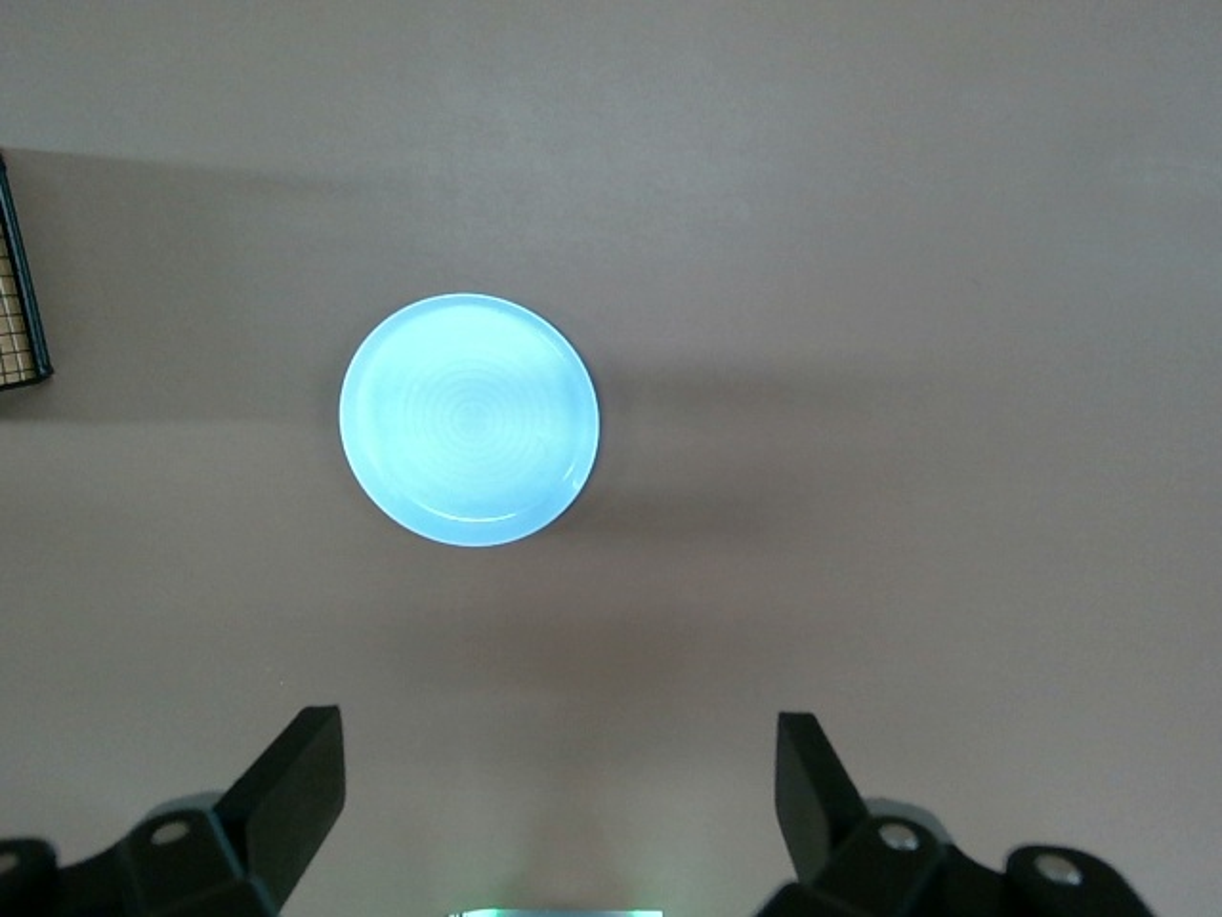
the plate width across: 187 mm
